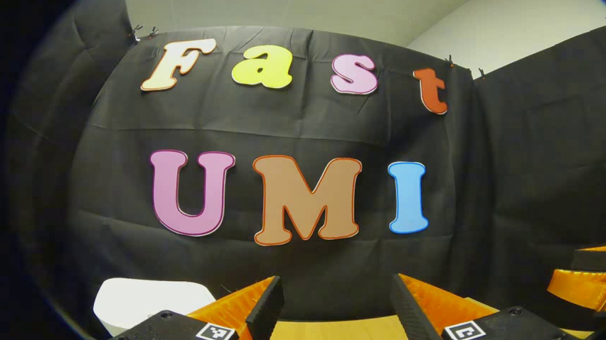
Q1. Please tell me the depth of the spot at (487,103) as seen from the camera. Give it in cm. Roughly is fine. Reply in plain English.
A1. Close to 60 centimeters.

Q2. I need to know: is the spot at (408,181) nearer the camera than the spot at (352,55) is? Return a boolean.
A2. true

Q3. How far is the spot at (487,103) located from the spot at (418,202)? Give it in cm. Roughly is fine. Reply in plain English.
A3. They're about 51 centimeters apart.

